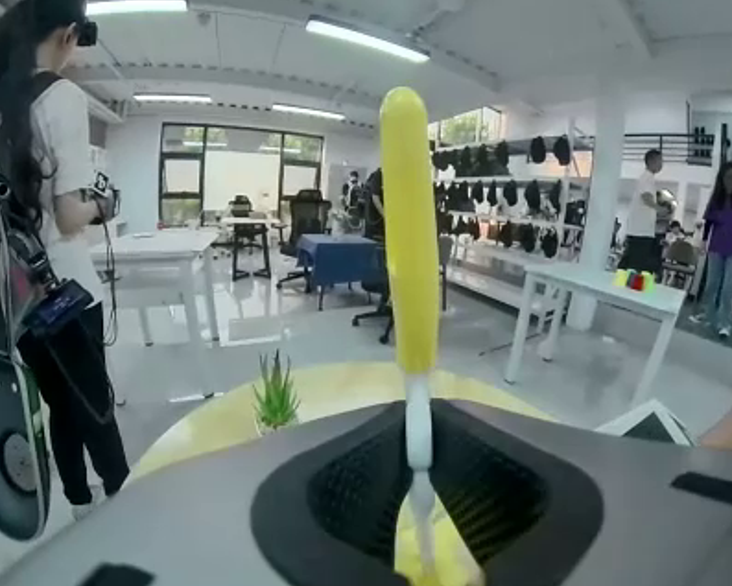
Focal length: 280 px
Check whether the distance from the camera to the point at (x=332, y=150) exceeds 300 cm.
yep
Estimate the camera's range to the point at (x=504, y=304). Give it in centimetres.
297.3 cm
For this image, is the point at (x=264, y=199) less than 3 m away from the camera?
nope
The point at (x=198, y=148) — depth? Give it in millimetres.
4587 mm
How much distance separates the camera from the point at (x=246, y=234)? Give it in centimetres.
504.4 cm
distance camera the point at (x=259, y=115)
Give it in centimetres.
456.3 cm
